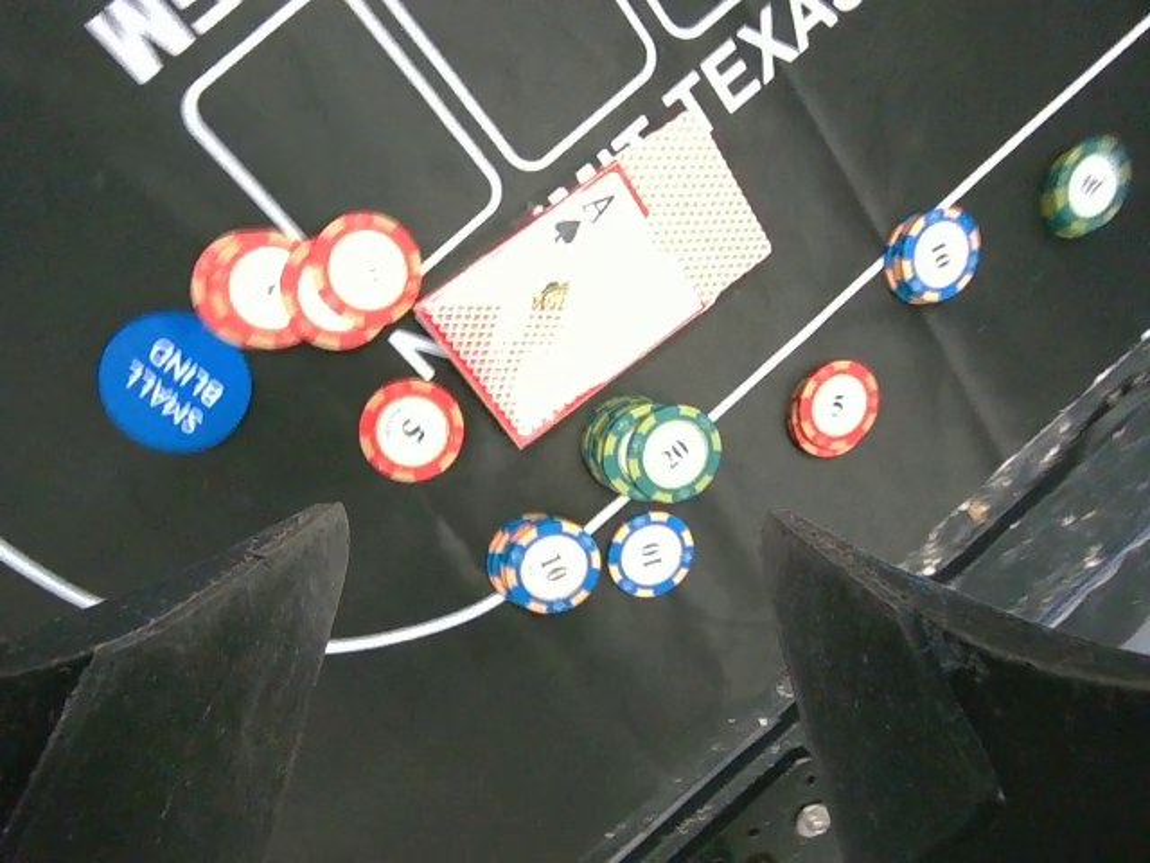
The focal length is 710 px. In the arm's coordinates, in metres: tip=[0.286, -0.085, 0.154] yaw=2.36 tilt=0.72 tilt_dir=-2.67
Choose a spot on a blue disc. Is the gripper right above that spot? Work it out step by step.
Blue disc: at (173, 385)
Where the gripper would land: (466, 418)
Error right in the image ≈ -0.103 m
Error up in the image ≈ 0.016 m
Image right, in the arm's axes = (cos(yaw), sin(yaw)) = (cos(2.36), sin(2.36)) = (-0.710, 0.704)
Image up, in the arm's axes = (-sin(yaw), cos(yaw)) = (-0.704, -0.710)
Move = error right * image right + error up * image up = -0.103 * (-0.710, 0.704) + 0.016 * (-0.704, -0.710) = (0.062, -0.084) m
New position = tip + move = (0.286, -0.085) + (0.062, -0.084) = (0.348, -0.169) m
Distance to move = sqrt(0.062^2 + (-0.084)^2) = 0.104 m
Lined up (within 0.02 m)? 0.104 >= 0.02, so no
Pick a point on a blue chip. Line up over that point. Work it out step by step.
Blue chip: at (653, 547)
Where the gripper would land: (466, 418)
Error right in the image ≈ 0.080 m
Error up in the image ≈ -0.061 m
Image right, in the arm's axes = (cos(yaw), sin(yaw)) = (cos(2.36), sin(2.36)) = (-0.710, 0.704)
Image up, in the arm's axes = (-sin(yaw), cos(yaw)) = (-0.704, -0.710)
Move = error right * image right + error up * image up = 0.080 * (-0.710, 0.704) + (-0.061) * (-0.704, -0.710) = (-0.014, 0.100) m
New position = tip + move = (0.286, -0.085) + (-0.014, 0.100) = (0.272, 0.015) m
Distance to move = sqrt((-0.014)^2 + 0.100^2) = 0.101 m
Lined up to begin with (within 0.02 m)? 0.101 >= 0.02, so no
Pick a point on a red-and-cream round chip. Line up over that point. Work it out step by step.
Red-and-cream round chip: at (414, 421)
Where the gripper would land: (466, 418)
Error right in the image ≈ -0.021 m
Error up in the image ≈ -0.001 m
Image right, in the arm's axes = (cos(yaw), sin(yaw)) = (cos(2.36), sin(2.36)) = (-0.710, 0.704)
Image up, in the arm's axes = (-sin(yaw), cos(yaw)) = (-0.704, -0.710)
Move = error right * image right + error up * image up = -0.021 * (-0.710, 0.704) + (-0.001) * (-0.704, -0.710) = (0.016, -0.014) m
New position = tip + move = (0.286, -0.085) + (0.016, -0.014) = (0.302, -0.099) m
Distance to move = sqrt(0.016^2 + (-0.014)^2) = 0.021 m
Lined up to begin with (within 0.02 m)? 0.021 >= 0.02, so no
